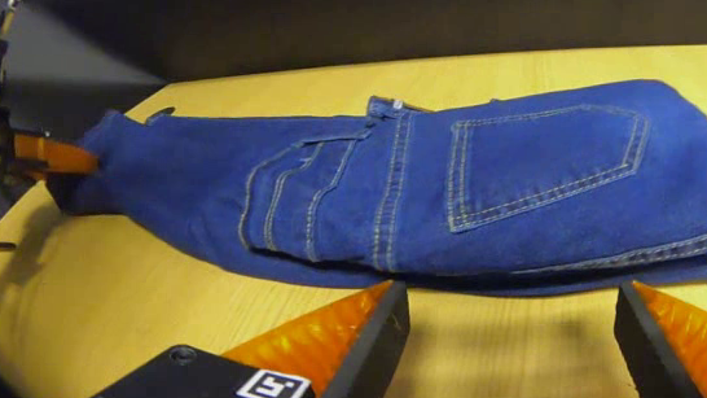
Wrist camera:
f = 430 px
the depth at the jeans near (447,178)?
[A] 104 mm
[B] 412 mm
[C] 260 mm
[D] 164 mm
[C] 260 mm

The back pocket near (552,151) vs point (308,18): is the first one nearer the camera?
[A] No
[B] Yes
[B] Yes

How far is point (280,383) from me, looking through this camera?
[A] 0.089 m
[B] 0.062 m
[A] 0.089 m

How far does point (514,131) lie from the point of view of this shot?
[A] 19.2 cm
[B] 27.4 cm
[B] 27.4 cm

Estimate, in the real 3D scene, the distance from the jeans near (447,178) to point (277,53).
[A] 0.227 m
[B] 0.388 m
[B] 0.388 m

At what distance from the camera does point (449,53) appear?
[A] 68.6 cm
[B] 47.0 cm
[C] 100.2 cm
[B] 47.0 cm

